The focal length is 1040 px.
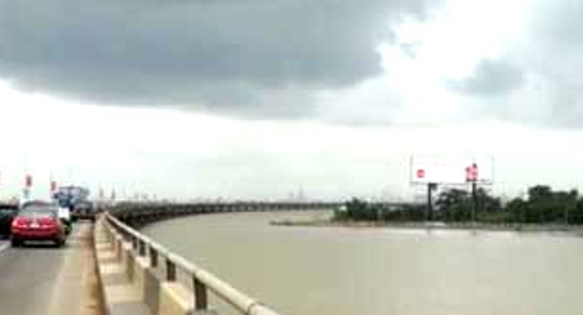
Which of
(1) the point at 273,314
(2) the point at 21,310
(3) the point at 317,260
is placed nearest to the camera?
(1) the point at 273,314

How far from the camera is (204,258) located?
48199 mm

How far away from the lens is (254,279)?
3630cm

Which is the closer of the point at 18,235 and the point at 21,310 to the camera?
the point at 21,310

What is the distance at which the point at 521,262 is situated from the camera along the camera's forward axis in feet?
189

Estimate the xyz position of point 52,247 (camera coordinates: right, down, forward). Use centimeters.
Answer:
(-953, 356, 4069)

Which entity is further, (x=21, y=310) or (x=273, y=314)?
(x=21, y=310)

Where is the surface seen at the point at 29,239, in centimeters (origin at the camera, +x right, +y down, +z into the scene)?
(-1030, 322, 4008)

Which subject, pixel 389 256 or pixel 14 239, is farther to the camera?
pixel 389 256

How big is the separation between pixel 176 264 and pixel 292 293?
66.7 feet

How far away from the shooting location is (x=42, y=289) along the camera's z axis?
831 inches

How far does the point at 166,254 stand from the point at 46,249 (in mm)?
27219

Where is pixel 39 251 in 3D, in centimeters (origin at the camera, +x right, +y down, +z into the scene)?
(-926, 342, 3739)

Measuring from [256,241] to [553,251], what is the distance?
21.2 m

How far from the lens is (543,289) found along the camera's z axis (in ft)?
124

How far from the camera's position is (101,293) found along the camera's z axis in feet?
65.5

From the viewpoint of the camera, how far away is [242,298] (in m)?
6.88

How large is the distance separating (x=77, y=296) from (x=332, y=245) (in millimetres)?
60117

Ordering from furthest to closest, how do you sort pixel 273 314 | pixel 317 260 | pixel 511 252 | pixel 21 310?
pixel 511 252
pixel 317 260
pixel 21 310
pixel 273 314

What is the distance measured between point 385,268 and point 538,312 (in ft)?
64.7

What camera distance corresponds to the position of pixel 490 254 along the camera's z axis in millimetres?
66975

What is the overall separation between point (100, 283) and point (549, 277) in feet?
89.0

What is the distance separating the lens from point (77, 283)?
22.9m
